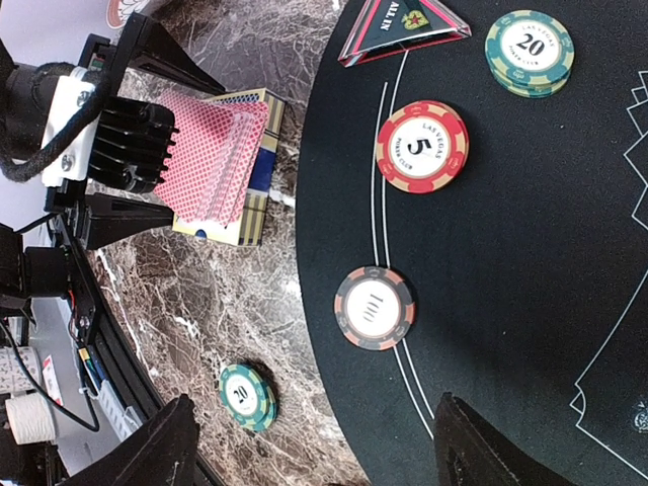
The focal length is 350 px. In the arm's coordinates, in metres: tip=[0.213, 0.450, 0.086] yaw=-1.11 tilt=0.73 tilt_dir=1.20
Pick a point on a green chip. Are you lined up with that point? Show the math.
Green chip: pixel (530, 46)
Going straight down, the gripper lands at: (394, 363)
Gap right in the picture ≈ 0.074 m
Gap up in the picture ≈ 0.138 m
Picture right, in the arm's axes = (cos(yaw), sin(yaw)) = (cos(-1.11), sin(-1.11)) = (0.445, -0.896)
Picture up, in the arm's axes = (-sin(yaw), cos(yaw)) = (0.896, 0.445)
Move = gap right × picture right + gap up × picture up = 0.074 × (0.445, -0.896) + 0.138 × (0.896, 0.445) = (0.157, -0.005) m
Goal = tip + move = (0.213, 0.450) + (0.157, -0.005) = (0.370, 0.445) m
Length of the move = √(0.157² + (-0.005)²) = 0.157 m
Lined up (within 0.02 m)? 0.157 ≥ 0.02, so no
